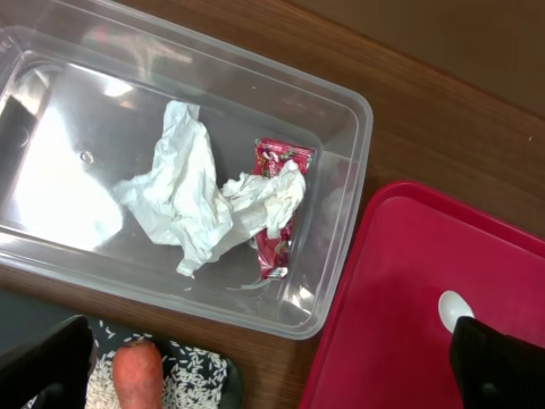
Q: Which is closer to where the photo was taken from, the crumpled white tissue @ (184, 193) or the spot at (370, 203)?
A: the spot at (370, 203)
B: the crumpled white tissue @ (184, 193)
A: B
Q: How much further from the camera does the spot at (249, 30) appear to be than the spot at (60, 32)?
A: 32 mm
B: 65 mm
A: B
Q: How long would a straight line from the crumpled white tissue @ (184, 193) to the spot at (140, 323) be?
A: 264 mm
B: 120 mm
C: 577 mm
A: B
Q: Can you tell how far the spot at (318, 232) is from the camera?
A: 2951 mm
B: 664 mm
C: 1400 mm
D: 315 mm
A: D
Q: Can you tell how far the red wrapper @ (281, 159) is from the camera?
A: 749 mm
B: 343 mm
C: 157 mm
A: B
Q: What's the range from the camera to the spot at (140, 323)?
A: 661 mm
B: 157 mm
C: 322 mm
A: C
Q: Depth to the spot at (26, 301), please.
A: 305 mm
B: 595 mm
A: A
